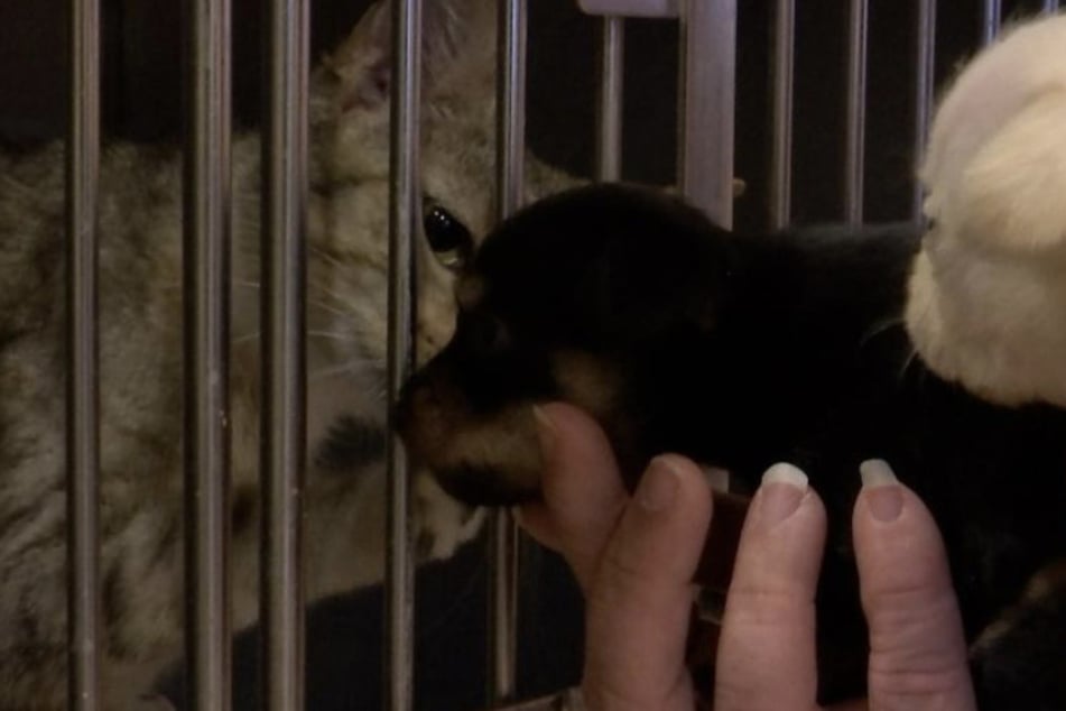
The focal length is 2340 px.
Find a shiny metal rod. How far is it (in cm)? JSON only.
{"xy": [611, 100], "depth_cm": 47.0}
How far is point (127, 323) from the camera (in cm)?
51.8
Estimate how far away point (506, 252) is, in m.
0.444
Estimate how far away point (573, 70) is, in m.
0.584
